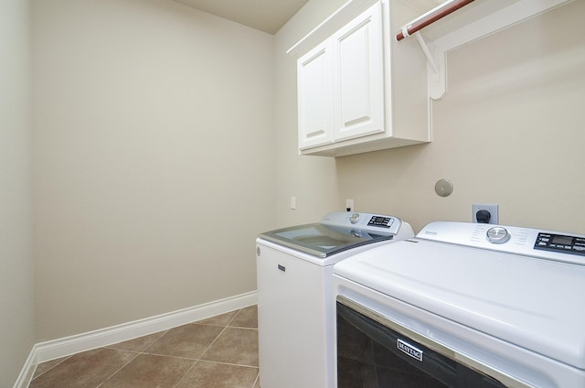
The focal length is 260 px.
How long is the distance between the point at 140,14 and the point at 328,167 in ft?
6.68

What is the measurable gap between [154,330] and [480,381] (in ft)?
7.94

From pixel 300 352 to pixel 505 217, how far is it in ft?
3.56

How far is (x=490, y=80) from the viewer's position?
3.78ft

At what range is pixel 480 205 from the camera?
119cm

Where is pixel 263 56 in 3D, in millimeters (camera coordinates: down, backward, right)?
(-1482, -2766, -310)

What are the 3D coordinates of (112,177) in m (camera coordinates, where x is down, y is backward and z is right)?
(-0.14, -2.06, -1.44)

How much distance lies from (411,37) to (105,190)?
2.34 metres

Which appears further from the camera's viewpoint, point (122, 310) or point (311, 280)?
point (122, 310)

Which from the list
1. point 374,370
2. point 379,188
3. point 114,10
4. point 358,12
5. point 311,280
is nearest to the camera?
point 374,370

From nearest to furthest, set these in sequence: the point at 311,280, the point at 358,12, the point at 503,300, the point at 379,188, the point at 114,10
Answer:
the point at 503,300
the point at 311,280
the point at 358,12
the point at 379,188
the point at 114,10

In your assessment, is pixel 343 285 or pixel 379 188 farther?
pixel 379 188

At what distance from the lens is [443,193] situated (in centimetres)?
133

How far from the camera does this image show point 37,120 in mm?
1818

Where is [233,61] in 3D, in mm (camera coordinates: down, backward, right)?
(-1333, -2592, -595)

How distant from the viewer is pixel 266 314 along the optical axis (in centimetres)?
141

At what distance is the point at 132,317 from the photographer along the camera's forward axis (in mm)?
2137

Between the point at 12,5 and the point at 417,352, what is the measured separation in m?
2.56

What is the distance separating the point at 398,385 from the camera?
72 centimetres

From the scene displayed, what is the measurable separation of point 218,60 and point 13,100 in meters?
1.55

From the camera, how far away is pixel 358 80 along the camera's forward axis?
135 cm

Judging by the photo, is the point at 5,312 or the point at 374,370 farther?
the point at 5,312

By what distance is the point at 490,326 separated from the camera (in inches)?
21.0
